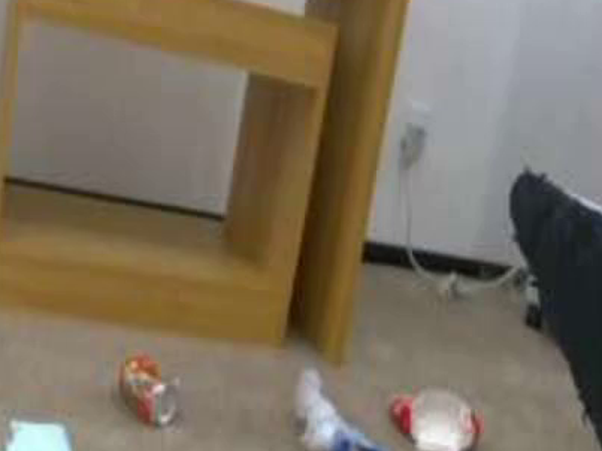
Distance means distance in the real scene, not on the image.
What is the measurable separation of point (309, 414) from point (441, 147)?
4.053ft

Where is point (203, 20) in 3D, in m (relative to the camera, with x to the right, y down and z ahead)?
(-0.177, -0.273, 1.255)

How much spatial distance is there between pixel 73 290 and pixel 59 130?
606 mm

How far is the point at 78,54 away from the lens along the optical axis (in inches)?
68.18

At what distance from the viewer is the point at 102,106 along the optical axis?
1774 mm

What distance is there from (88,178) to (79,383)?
0.807m

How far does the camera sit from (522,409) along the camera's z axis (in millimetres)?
1530

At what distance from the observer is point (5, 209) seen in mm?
1331

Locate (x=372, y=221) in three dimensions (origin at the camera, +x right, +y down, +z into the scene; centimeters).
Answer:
(19.2, -0.9, 217.5)

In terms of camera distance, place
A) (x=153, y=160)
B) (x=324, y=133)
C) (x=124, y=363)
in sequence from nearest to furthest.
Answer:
(x=124, y=363) < (x=324, y=133) < (x=153, y=160)

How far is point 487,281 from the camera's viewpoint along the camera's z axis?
7.651 ft

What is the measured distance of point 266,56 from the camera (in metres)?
1.313

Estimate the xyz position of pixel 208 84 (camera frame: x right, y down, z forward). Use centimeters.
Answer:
(-25.5, -28.2, 189.0)

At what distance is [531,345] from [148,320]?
1.056 meters

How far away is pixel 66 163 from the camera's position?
1.757 meters

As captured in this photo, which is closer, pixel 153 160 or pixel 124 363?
pixel 124 363

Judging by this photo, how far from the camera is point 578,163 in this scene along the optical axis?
1985 mm

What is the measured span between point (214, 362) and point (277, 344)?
17.2 centimetres

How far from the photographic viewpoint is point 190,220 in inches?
65.33

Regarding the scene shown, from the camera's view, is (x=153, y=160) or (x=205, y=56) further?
(x=153, y=160)

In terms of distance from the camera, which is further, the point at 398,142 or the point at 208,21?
the point at 398,142

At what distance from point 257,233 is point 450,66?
0.916 metres

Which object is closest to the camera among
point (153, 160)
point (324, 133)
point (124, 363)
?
point (124, 363)
